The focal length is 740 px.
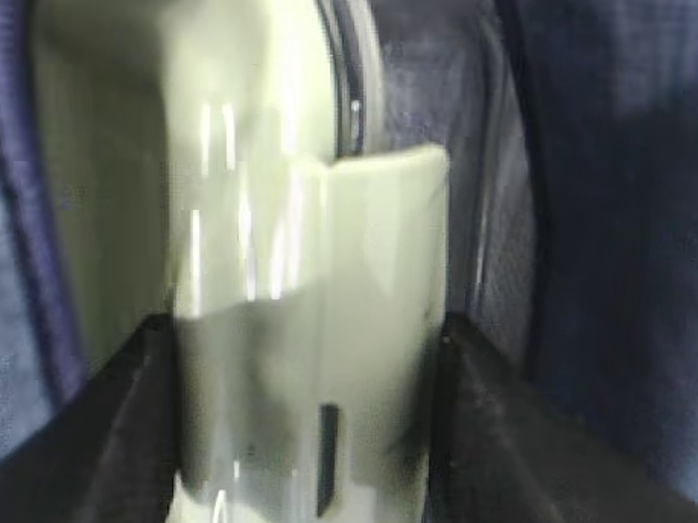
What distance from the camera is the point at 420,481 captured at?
0.116 m

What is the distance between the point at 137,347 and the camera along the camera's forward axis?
10.4 centimetres

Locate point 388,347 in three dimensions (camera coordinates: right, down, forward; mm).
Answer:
(5, 11, 101)

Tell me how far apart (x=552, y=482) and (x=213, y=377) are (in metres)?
0.047

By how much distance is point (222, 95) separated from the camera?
0.294ft

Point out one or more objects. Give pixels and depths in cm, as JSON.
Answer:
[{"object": "box", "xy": [277, 250], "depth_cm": 9.3}]

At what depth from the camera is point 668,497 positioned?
7.4cm

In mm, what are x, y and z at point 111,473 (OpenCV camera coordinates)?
(-24, 22, 78)

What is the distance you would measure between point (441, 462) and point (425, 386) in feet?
0.035

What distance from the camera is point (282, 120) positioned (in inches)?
3.47

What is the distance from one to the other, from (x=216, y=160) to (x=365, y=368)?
0.034 m

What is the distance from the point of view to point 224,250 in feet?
0.314

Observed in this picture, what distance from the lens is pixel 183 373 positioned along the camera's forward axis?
0.351 ft

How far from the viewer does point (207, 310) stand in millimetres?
99

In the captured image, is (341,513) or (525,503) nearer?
(525,503)

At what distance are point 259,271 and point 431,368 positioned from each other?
0.031m
